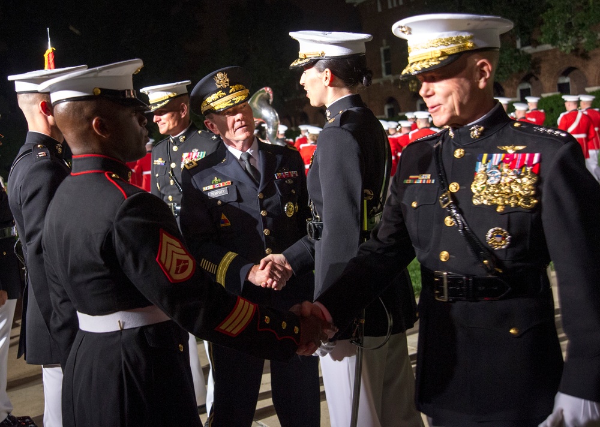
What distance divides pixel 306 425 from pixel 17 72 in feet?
54.5

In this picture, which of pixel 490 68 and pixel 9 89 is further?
pixel 9 89

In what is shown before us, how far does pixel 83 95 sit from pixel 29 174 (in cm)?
120

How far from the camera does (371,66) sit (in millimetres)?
39844

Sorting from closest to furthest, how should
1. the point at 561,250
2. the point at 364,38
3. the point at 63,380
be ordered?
the point at 561,250
the point at 63,380
the point at 364,38

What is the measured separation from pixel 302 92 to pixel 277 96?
3922mm

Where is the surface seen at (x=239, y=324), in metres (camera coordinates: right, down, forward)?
(-0.23, 0.41, 2.36)

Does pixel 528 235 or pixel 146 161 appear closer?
pixel 528 235

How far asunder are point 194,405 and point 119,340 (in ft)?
1.34

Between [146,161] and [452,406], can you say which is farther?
[146,161]

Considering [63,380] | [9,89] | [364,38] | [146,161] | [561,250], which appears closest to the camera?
[561,250]

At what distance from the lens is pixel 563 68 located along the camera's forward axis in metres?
30.1

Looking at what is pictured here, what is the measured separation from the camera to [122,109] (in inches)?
92.2

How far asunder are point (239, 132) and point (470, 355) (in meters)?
2.14

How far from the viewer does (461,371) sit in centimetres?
222

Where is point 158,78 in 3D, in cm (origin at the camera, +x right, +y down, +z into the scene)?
(-618, -592, 2769)

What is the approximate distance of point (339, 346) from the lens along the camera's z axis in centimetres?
288

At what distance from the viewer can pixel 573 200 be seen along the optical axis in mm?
1975

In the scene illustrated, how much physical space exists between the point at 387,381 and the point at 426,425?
131cm

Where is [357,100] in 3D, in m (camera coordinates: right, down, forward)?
(0.28, -0.56, 3.13)

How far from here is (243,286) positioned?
11.2ft

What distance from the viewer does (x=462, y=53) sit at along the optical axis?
2.22m

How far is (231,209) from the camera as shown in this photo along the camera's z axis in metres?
3.62
